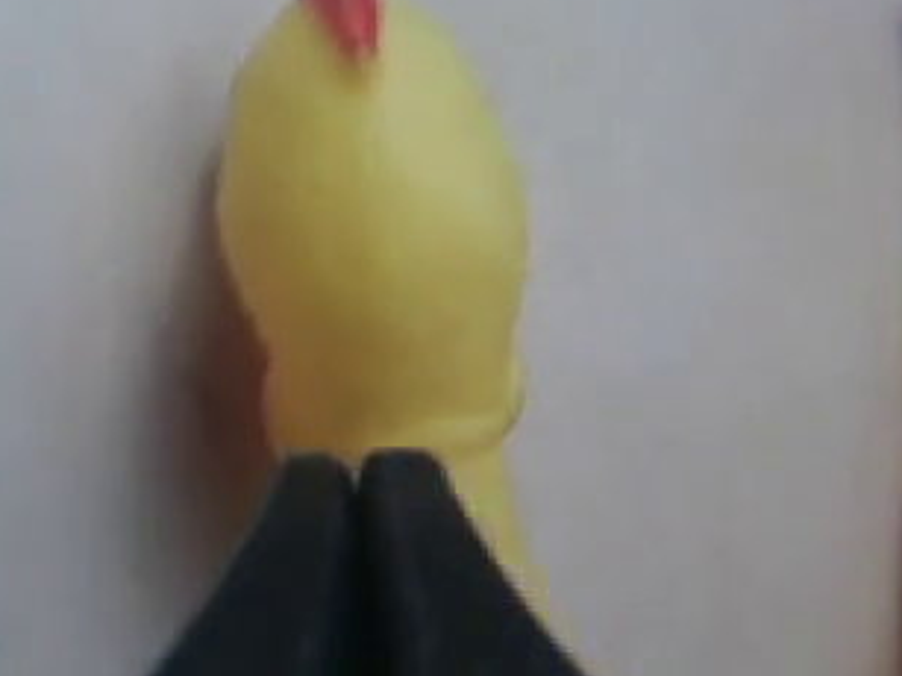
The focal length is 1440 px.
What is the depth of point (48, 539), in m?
0.188
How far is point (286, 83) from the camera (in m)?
0.171
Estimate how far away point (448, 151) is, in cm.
16.6
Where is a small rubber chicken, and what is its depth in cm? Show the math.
Pixel: (371, 183)
Edge pixels: (222, 240), (527, 232)
Span in pixels = √((527 − 222)² + (240 − 232)²) = 305 px
True span ≈ 3.7 cm
Depth = focal length × true span ÷ span in pixels = 1440 × 3.7 ÷ 305 = 17.5 cm
